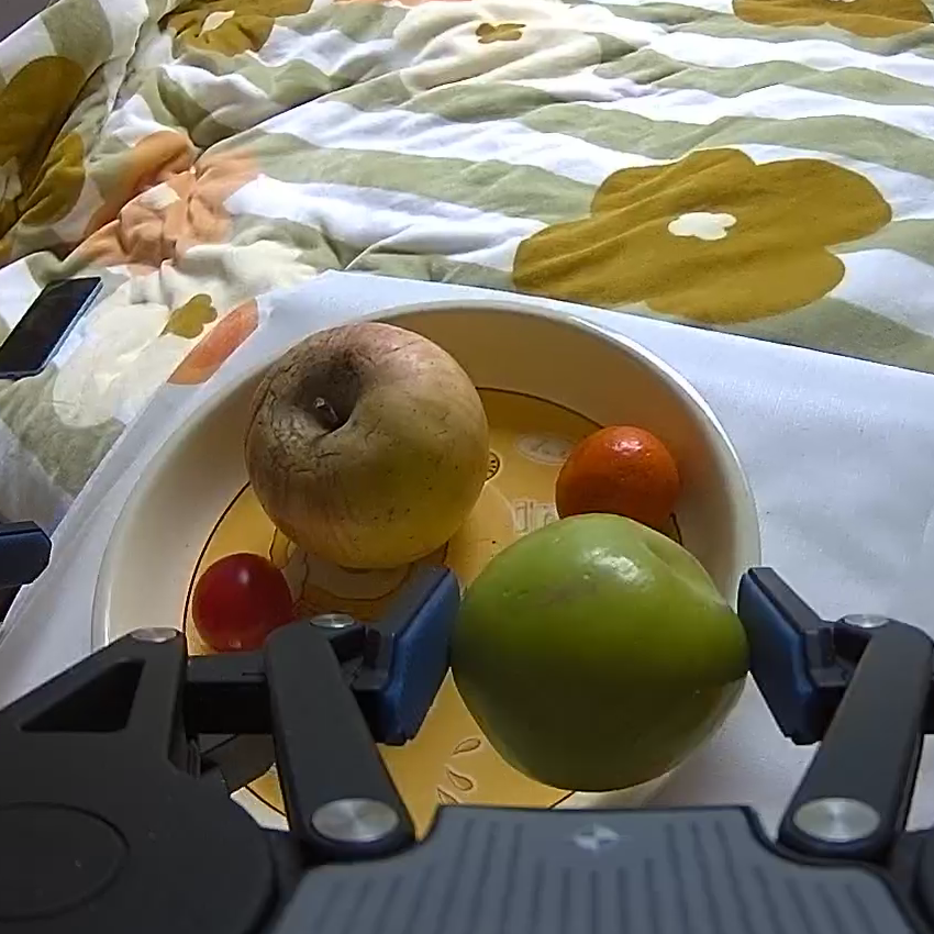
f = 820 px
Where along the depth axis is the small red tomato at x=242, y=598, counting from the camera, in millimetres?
Approx. 218 mm
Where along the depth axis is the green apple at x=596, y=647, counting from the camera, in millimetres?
Approx. 114 mm
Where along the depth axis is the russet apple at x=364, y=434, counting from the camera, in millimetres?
Approx. 210 mm
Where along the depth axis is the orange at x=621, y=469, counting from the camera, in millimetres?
Approx. 230 mm
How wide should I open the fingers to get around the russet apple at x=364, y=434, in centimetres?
Approx. 7.1 cm
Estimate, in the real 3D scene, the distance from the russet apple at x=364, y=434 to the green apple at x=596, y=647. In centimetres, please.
Approx. 11.6 cm
